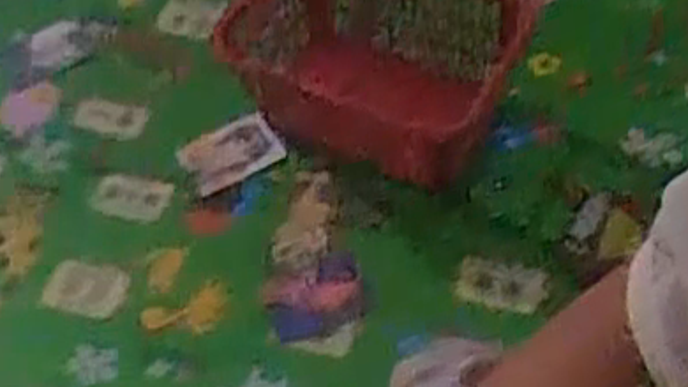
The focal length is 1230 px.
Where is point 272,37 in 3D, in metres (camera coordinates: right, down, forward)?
(-0.064, -0.138, 1.102)

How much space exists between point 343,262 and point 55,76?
318mm

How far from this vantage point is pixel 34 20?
1.21m

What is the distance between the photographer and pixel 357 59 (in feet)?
3.45

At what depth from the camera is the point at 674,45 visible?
1.14 m

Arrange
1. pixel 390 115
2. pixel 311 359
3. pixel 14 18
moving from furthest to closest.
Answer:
pixel 14 18 > pixel 390 115 > pixel 311 359

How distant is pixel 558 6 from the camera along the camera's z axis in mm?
1094

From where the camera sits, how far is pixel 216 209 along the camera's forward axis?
1.04 meters

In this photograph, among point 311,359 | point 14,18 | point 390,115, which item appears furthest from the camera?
point 14,18

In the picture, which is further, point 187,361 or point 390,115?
point 390,115

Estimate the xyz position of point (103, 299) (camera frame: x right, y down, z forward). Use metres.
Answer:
(-0.196, 0.086, 0.999)

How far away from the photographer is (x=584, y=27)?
1124 millimetres

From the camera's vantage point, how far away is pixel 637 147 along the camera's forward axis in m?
1.05

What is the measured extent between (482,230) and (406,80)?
147 millimetres

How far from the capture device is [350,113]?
1.06m

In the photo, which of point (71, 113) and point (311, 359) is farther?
point (71, 113)

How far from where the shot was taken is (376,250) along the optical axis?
1.03 meters

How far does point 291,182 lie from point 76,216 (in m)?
0.18

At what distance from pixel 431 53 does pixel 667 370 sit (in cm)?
72.1

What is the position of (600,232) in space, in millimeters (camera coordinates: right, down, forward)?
(210, 32, 1008)

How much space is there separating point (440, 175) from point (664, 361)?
72.6 centimetres

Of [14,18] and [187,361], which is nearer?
[187,361]

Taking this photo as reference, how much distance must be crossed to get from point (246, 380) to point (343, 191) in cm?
20.0
